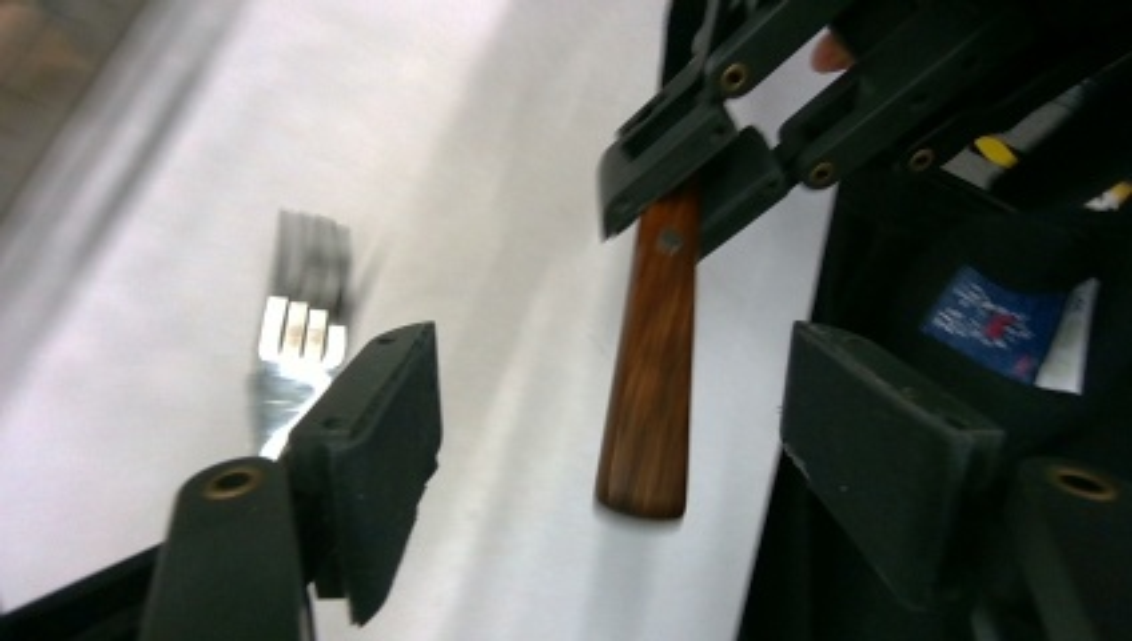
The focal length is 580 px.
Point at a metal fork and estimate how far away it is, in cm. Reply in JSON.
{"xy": [300, 351], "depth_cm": 17.5}
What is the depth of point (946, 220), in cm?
26.7
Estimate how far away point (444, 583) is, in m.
0.167
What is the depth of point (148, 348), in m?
0.169
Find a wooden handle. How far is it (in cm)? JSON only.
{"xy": [642, 471], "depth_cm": 10.7}
